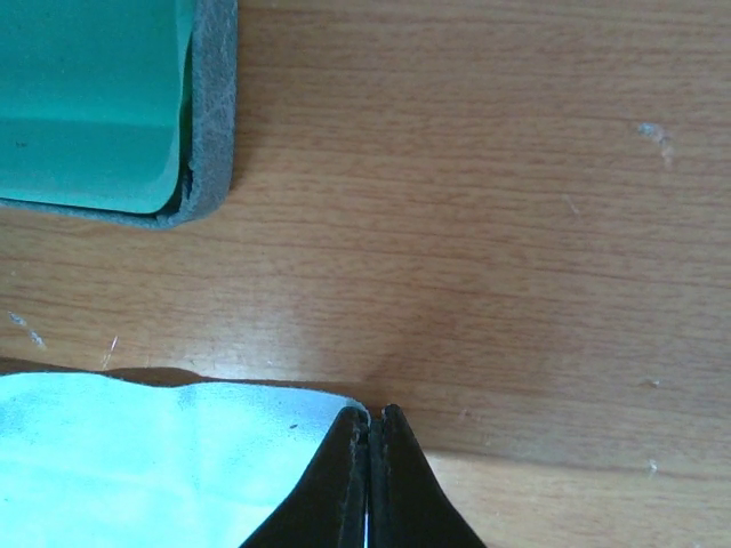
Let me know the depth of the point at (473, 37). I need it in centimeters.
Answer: 7.7 centimeters
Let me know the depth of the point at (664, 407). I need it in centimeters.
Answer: 8.8 centimeters
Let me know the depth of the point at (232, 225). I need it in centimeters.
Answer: 9.0 centimeters
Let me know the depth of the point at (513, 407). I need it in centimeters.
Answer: 9.2 centimeters
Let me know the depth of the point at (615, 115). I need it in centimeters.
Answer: 7.7 centimeters
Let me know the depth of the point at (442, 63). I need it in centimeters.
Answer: 7.8 centimeters
